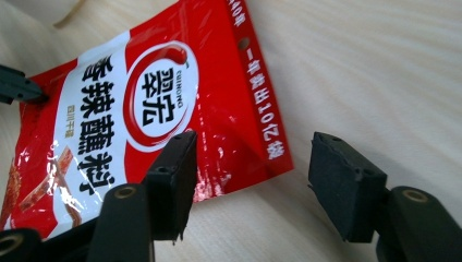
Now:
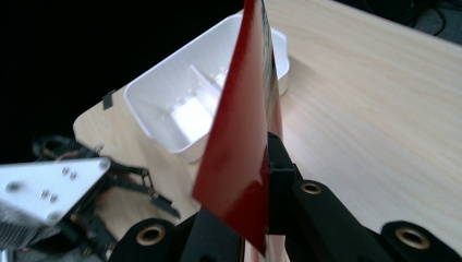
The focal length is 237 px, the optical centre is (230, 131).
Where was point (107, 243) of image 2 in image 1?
out of view
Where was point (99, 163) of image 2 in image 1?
out of view
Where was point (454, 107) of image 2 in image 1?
out of view
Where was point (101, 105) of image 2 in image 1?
out of view
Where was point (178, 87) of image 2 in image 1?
out of view
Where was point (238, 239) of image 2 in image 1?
on the gripper
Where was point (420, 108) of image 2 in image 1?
out of view
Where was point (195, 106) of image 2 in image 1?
out of view
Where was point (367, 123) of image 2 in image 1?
out of view
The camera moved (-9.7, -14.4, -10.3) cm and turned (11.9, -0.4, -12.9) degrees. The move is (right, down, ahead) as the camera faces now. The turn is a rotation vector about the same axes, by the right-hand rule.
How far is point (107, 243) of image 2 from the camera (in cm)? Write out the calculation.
In image 1: out of view, so can't triangulate
Depth: about 24.4 cm
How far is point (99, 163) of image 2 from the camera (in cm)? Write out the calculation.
In image 1: out of view, so can't triangulate
Depth: about 23.0 cm
